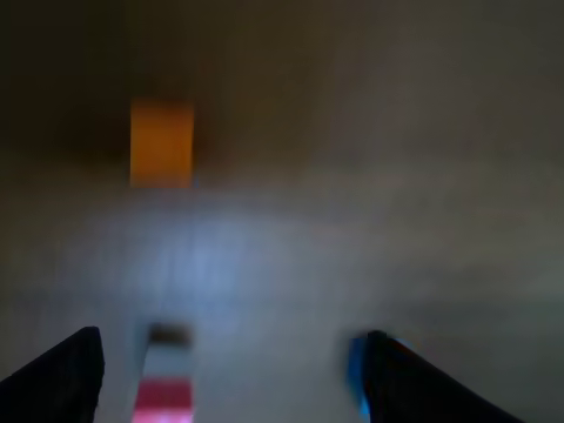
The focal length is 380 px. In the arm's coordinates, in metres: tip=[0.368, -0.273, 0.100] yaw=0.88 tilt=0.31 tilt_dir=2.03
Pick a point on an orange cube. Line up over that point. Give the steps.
Orange cube: pixel (160, 141)
Where the gripper would land: (207, 243)
Gap right in the picture ≈ -0.023 m
Gap up in the picture ≈ 0.053 m
Picture right, in the arm's axes = (cos(yaw), sin(yaw)) = (cos(0.88), sin(0.88)) = (0.637, 0.771)
Picture up, in the arm's axes = (-sin(yaw), cos(yaw)) = (-0.771, 0.637)
Move = gap right × picture right + gap up × picture up = -0.023 × (0.637, 0.771) + 0.053 × (-0.771, 0.637) = (-0.056, 0.016) m
Goal = tip + move = (0.368, -0.273) + (-0.056, 0.016) = (0.312, -0.257) m
Length of the move = √((-0.056)² + 0.016²) = 0.058 m
Lined up before the move (within 0.02 m)? 0.058 ≥ 0.02, so no
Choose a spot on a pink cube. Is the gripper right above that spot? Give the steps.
Pink cube: pixel (163, 397)
Where the gripper would land: (207, 243)
Gap right in the picture ≈ -0.022 m
Gap up in the picture ≈ -0.066 m
Picture right, in the arm's axes = (cos(yaw), sin(yaw)) = (cos(0.88), sin(0.88)) = (0.637, 0.771)
Picture up, in the arm's axes = (-sin(yaw), cos(yaw)) = (-0.771, 0.637)
Move = gap right × picture right + gap up × picture up = -0.022 × (0.637, 0.771) + (-0.066) × (-0.771, 0.637) = (0.037, -0.059) m
Goal = tip + move = (0.368, -0.273) + (0.037, -0.059) = (0.405, -0.332) m
Length of the move = √(0.037² + (-0.059)²) = 0.070 m
Lined up (within 0.02 m)? 0.070 ≥ 0.02, so no
